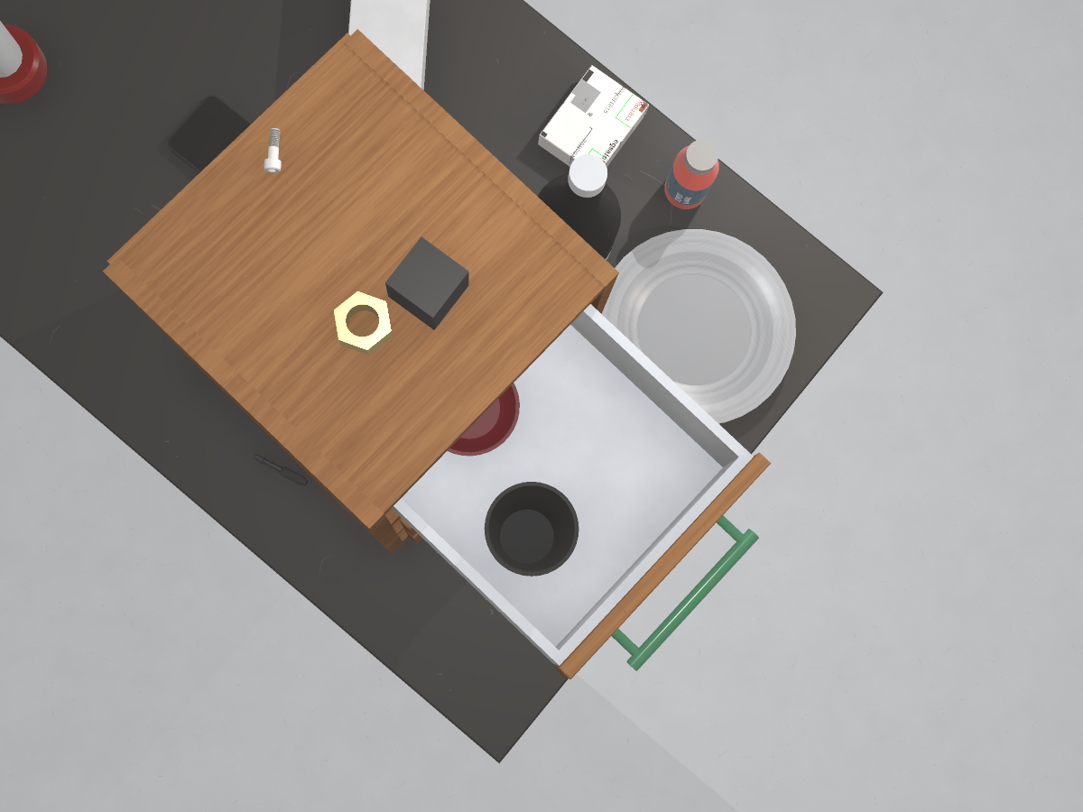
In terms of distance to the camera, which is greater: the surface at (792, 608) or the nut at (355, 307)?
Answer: surface at (792, 608)
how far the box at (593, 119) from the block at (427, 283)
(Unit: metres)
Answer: 0.46
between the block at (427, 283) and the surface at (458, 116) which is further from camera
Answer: surface at (458, 116)
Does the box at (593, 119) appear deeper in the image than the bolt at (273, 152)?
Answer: yes
